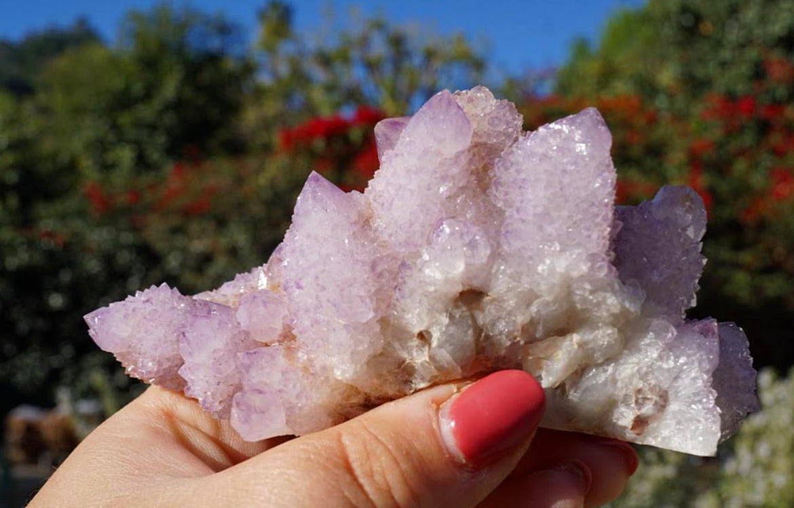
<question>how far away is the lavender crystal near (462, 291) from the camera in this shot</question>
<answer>204mm</answer>
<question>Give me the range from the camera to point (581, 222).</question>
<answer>200mm</answer>
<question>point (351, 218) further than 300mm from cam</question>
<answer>no</answer>
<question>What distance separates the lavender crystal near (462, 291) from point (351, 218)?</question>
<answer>23mm</answer>
